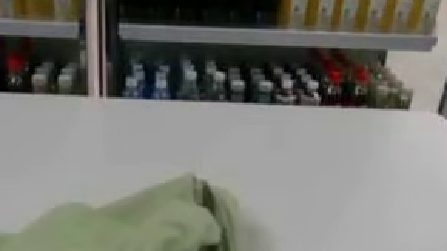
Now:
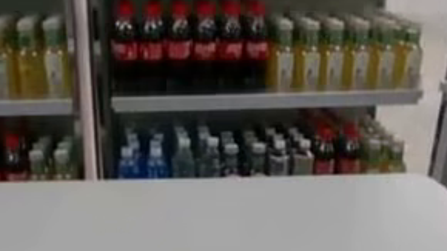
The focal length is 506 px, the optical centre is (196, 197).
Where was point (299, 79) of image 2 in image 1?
[312, 16]
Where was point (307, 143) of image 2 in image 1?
[315, 85]
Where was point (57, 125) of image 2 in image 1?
[62, 51]
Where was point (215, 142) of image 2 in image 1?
[221, 77]
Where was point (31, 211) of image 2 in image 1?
[40, 123]
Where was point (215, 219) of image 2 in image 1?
[224, 141]
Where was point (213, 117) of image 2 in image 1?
[221, 52]
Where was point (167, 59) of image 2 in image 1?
out of view
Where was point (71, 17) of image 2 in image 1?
out of view
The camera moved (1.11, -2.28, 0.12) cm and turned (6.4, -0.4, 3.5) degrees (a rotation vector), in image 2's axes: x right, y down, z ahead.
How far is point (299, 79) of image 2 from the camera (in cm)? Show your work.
Same point in image 1: (312, 16)
Lens distortion: small
With the camera's turn undone = (312, 16) rotated by (-6.4, 0.4, -3.5) degrees = (303, 71)
Disparity in y = 71 - 79 = -8 px, too small to triangulate
Depth by eye ≈ 140.9 cm
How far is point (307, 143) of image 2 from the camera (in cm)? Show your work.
Same point in image 1: (315, 85)
Lens distortion: small
With the camera's turn undone = (315, 85) rotated by (-6.4, 0.4, -3.5) degrees = (311, 136)
Disparity in y = 136 - 143 = -7 px, too small to triangulate
Depth by eye ≈ 146.7 cm
